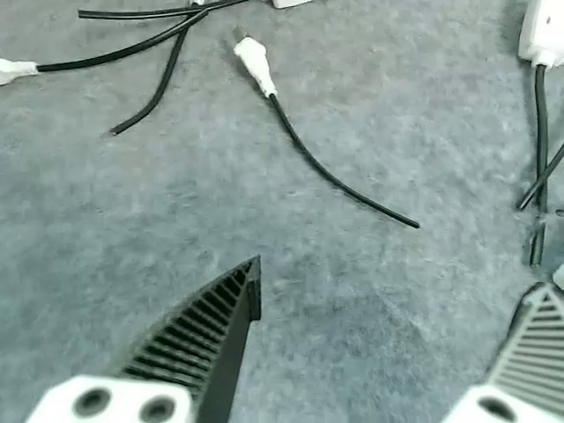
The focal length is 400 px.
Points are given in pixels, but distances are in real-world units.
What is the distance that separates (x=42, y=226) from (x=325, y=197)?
0.178 meters

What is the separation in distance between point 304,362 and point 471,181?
144 millimetres

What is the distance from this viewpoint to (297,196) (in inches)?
9.65

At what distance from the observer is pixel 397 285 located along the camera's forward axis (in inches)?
8.81

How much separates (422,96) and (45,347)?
0.904 feet

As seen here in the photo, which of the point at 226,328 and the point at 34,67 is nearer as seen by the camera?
the point at 226,328

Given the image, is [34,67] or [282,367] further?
[34,67]

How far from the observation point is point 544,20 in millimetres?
250

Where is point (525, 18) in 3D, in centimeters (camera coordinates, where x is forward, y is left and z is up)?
(26.6, -16.4, 13.1)

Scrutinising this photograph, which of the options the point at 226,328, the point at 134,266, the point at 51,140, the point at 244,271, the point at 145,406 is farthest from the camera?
the point at 51,140

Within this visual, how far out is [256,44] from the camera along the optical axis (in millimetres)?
264

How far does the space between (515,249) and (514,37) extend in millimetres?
151

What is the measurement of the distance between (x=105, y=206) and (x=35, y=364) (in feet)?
0.320

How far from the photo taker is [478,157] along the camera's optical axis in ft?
0.803

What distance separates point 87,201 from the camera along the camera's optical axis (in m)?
0.254

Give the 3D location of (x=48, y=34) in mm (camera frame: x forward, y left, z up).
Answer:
(301, 176, 134)

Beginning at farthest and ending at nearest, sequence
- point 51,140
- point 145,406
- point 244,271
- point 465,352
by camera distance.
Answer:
point 51,140 → point 465,352 → point 244,271 → point 145,406

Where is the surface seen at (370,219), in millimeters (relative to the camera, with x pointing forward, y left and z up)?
(236, -53, -4)

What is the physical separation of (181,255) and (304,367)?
0.313 feet

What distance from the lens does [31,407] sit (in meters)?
0.217

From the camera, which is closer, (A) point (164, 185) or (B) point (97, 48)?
(A) point (164, 185)

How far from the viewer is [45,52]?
11.63 inches

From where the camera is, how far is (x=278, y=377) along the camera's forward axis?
0.213 meters
